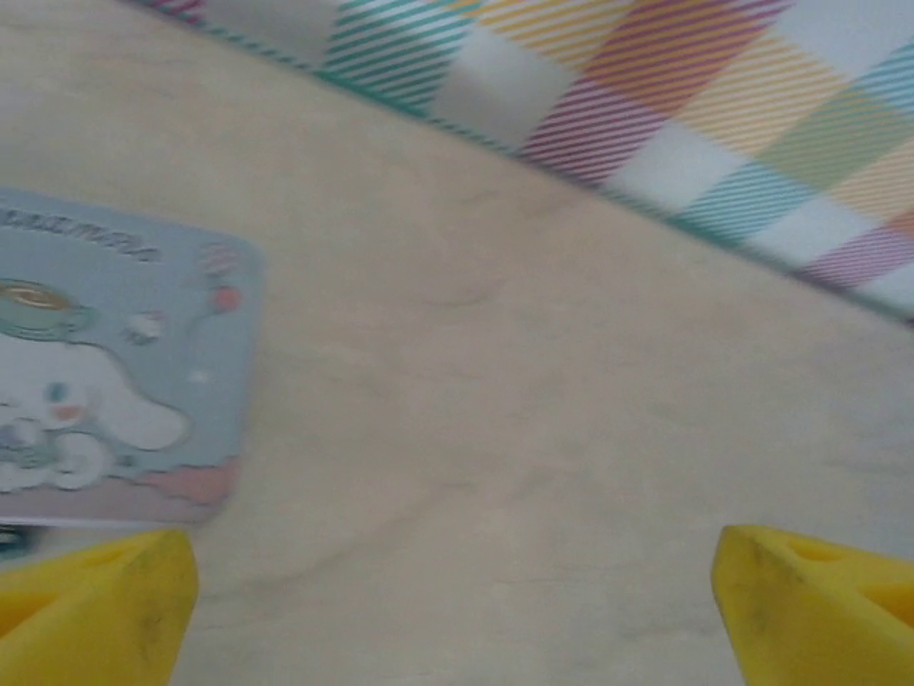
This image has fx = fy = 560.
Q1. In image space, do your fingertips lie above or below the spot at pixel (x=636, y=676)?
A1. above

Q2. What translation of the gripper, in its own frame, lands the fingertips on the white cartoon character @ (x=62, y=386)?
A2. left: 14.7 cm / down: 3.4 cm / forward: 11.5 cm

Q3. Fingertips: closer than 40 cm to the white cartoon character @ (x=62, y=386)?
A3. yep

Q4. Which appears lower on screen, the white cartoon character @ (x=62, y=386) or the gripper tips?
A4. the gripper tips

